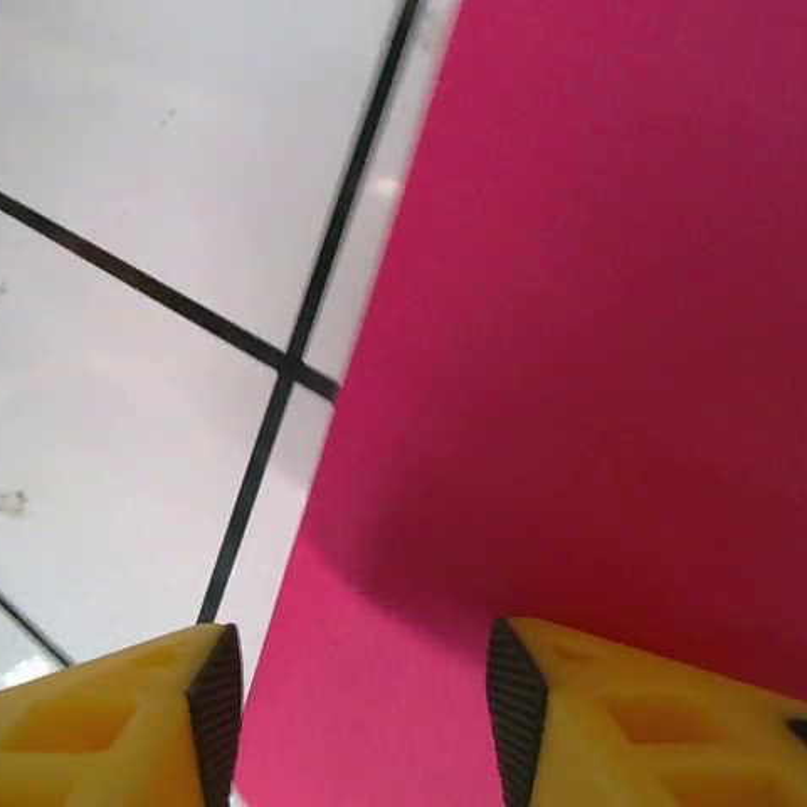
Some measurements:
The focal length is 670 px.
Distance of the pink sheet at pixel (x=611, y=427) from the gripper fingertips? 4.6cm.
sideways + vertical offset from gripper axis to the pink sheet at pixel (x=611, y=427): 3.3cm right, then 3.0cm up.
